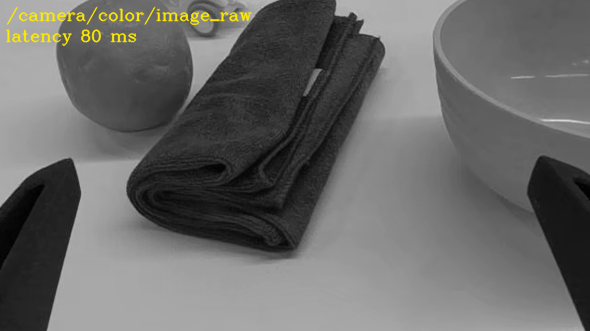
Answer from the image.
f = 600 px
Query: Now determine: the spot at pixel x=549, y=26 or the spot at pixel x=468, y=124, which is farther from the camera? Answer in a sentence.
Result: Comparing the spot at pixel x=549, y=26 with the spot at pixel x=468, y=124, the object at greater depth is the spot at pixel x=549, y=26.
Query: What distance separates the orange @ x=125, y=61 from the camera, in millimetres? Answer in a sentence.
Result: The camera sees the orange @ x=125, y=61 at a depth of 310 millimeters.
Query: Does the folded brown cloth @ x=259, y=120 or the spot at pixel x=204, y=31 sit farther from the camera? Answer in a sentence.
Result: Comparing the spot at pixel x=204, y=31 and the folded brown cloth @ x=259, y=120, the more distant object is the spot at pixel x=204, y=31.
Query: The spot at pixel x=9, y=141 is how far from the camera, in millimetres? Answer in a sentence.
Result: In this image, the depth of the spot at pixel x=9, y=141 is roughly 352 millimeters.
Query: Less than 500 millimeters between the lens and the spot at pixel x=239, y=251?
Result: Yep
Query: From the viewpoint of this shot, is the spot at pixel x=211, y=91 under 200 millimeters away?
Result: Nope
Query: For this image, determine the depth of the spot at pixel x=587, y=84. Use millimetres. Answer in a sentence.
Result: From the viewpoint of this photo, the spot at pixel x=587, y=84 is 325 millimeters away.
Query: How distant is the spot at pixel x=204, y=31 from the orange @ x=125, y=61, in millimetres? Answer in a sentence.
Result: Measured in 3D, the distance from the orange @ x=125, y=61 to the spot at pixel x=204, y=31 is 142 millimeters.
